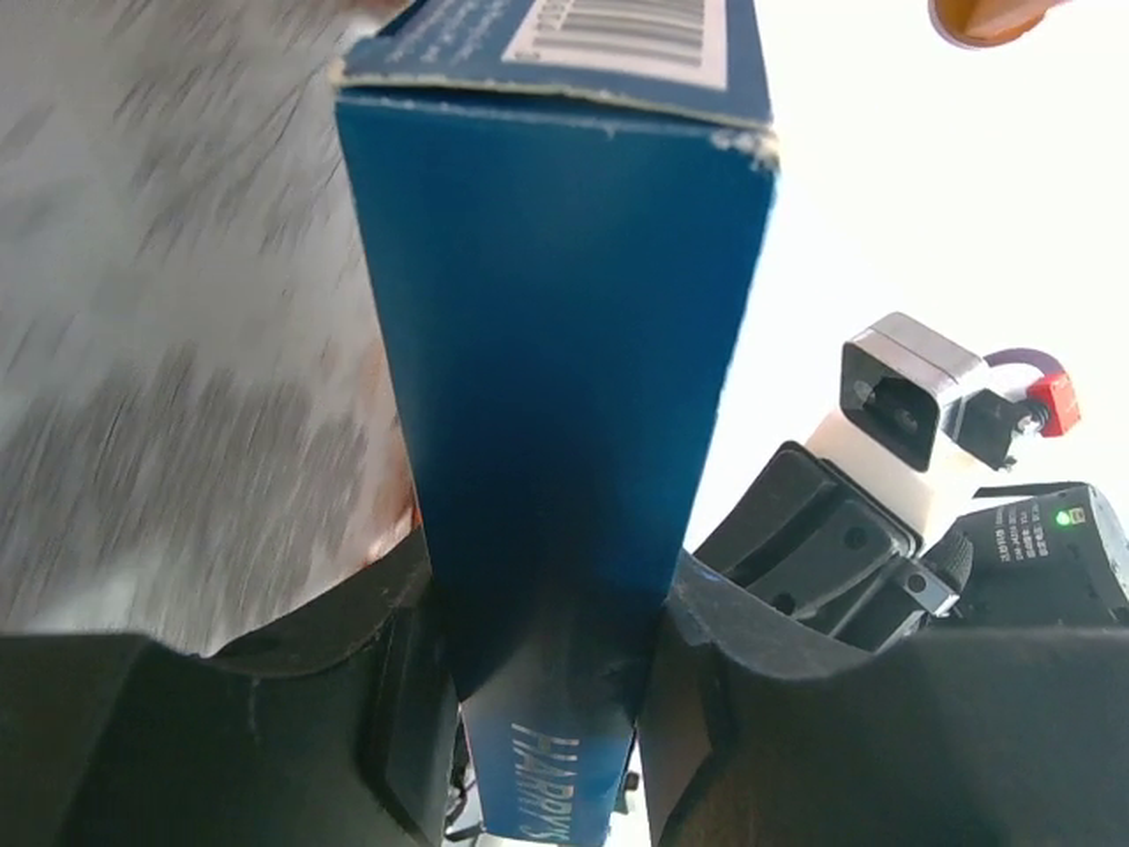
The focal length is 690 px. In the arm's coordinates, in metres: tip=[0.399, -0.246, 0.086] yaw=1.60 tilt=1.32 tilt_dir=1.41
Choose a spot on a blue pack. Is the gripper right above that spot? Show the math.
Blue pack: pixel (561, 159)
Going straight down, the gripper lands at: (263, 441)
Offset right in the picture: about -0.016 m, ignoring height (the point only appears right of the landing spot because of the viewpoint)
Offset up in the picture: about 0.107 m
Picture right, in the arm's axes = (cos(yaw), sin(yaw)) = (cos(1.60), sin(1.60)) = (-0.029, 1.000)
Picture up, in the arm's axes = (-sin(yaw), cos(yaw)) = (-1.000, -0.029)
Move = offset right * picture right + offset up * picture up = -0.016 * (-0.029, 1.000) + 0.107 * (-1.000, -0.029) = (-0.107, -0.019) m
Target = tip + move = (0.399, -0.246) + (-0.107, -0.019) = (0.292, -0.265) m
Length of the move = sqrt((-0.107)^2 + (-0.019)^2) = 0.109 m
Lined up (within 0.02 m)? 0.109 >= 0.02, so no
